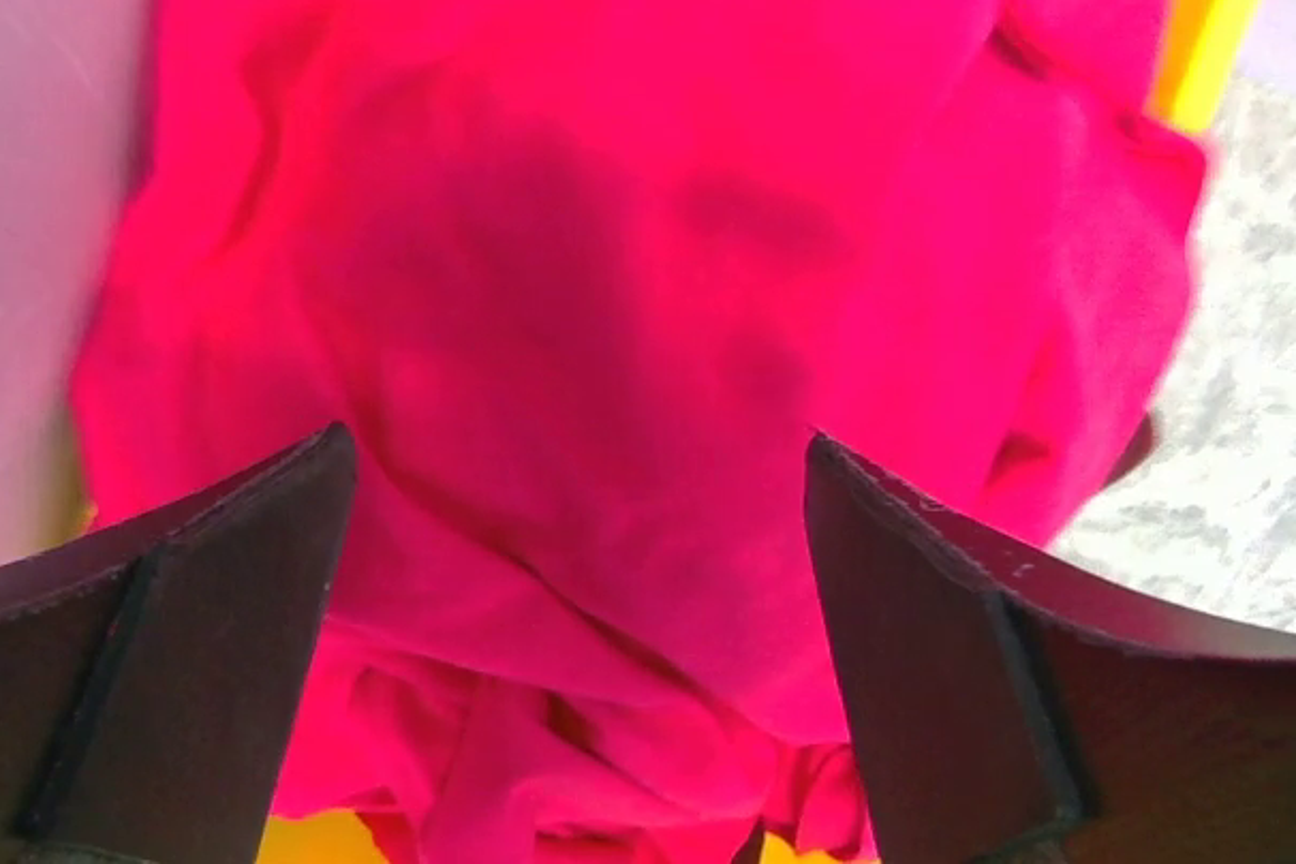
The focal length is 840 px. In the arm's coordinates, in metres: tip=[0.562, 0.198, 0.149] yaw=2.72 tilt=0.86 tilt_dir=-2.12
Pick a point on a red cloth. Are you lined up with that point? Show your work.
Red cloth: at (591, 167)
Going straight down, the gripper lands at: (563, 439)
Offset right in the picture ≈ 0.004 m
Offset up in the picture ≈ 0.054 m
Picture right, in the arm's axes = (cos(yaw), sin(yaw)) = (cos(2.72), sin(2.72)) = (-0.912, 0.409)
Picture up, in the arm's axes = (-sin(yaw), cos(yaw)) = (-0.409, -0.912)
Move = offset right × picture right + offset up × picture up = 0.004 × (-0.912, 0.409) + 0.054 × (-0.409, -0.912) = (-0.026, -0.048) m
Goal = tip + move = (0.562, 0.198) + (-0.026, -0.048) = (0.536, 0.150) m
Distance to move = √((-0.026)² + (-0.048)²) = 0.055 m
Lined up (within 0.02 m)? 0.055 ≥ 0.02, so no
